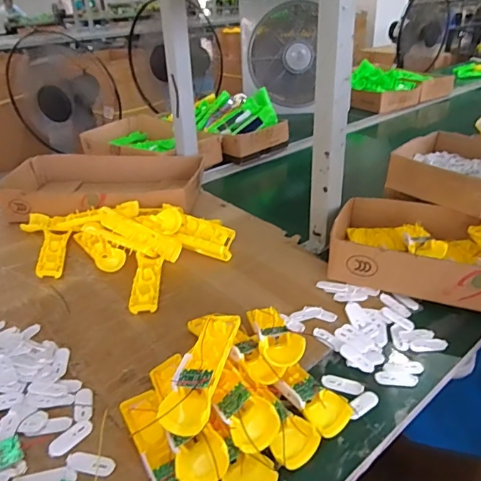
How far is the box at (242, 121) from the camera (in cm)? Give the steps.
Edges: (198, 129), (271, 100)
True size ≈ 23.4 cm
Apparent size = √((271 - 198)² + (129 - 100)²) = 79 px
Focal length ≈ 440 px
Depth = focal length · true size / apparent size = 440 · 23.4 / 79 = 130.3 cm
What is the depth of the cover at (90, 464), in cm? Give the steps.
Edges: (66, 459), (114, 470)
True size ≈ 5.1 cm
Apparent size = √((114 - 66)² + (470 - 459)²) = 49 px
Depth = focal length · true size / apparent size = 440 · 5.1 / 49 = 45.8 cm
